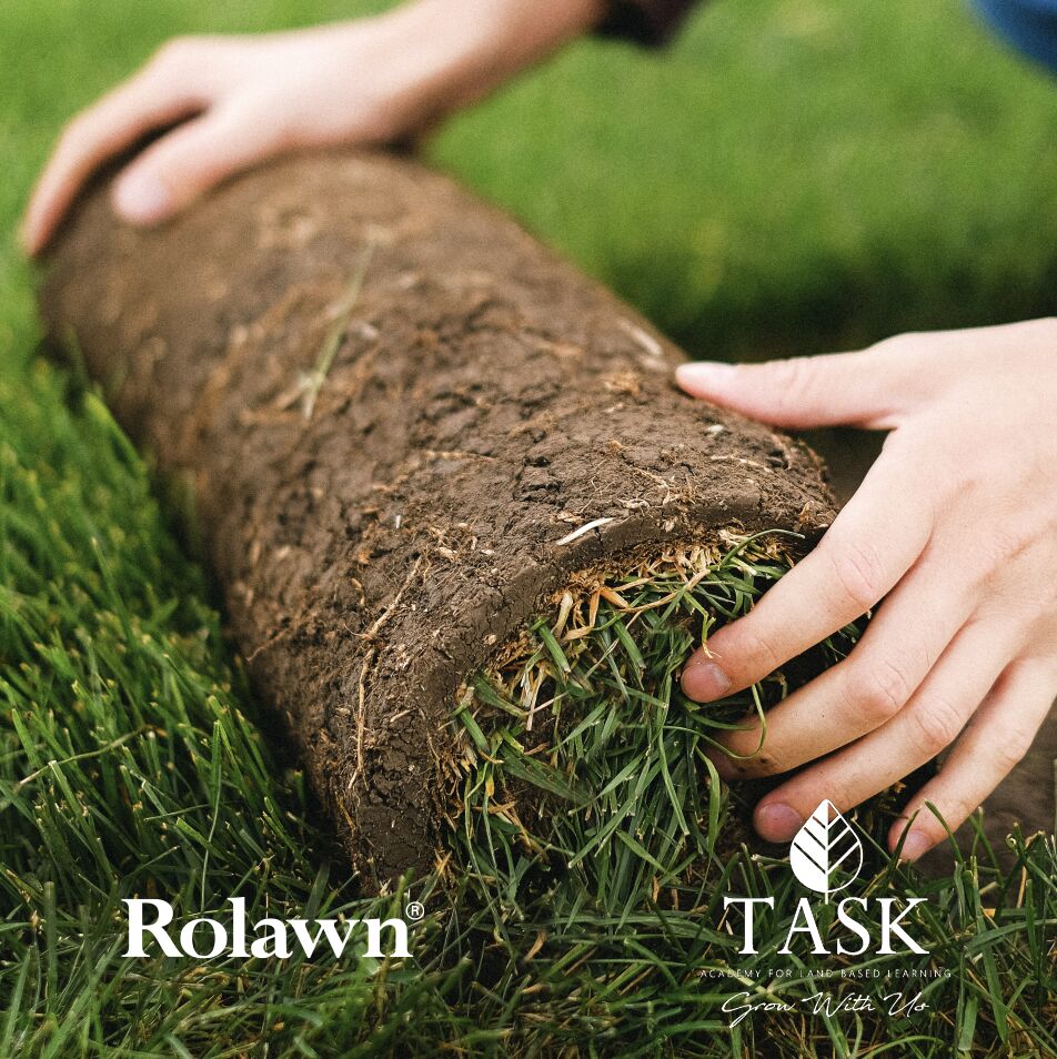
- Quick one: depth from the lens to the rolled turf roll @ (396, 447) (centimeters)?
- 62.2 centimetres
